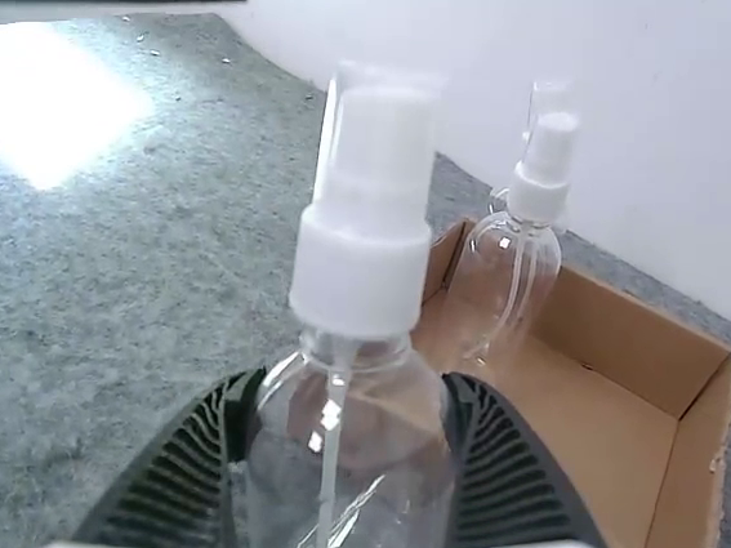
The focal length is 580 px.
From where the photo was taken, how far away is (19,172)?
0.378m

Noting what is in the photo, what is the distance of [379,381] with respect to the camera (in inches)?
4.06

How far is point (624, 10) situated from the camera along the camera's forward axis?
39.7 cm

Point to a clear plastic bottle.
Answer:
(342, 446)

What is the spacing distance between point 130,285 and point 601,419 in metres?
0.261

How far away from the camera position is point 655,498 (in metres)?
0.274

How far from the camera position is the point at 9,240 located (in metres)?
0.325

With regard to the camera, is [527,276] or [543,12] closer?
[527,276]

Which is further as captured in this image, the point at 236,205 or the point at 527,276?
the point at 236,205

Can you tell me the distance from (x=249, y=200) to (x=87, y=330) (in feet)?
0.510

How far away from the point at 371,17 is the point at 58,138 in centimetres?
29.0

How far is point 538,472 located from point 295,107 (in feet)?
1.676

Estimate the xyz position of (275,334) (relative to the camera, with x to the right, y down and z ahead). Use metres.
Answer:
(-0.048, 0.032, 0.308)

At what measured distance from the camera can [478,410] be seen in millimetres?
109

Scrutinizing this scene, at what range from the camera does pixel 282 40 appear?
2.046 feet

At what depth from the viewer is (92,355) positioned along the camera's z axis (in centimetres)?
27.4

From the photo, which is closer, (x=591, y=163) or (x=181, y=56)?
(x=591, y=163)

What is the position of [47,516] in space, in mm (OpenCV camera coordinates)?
(-114, 87, 213)
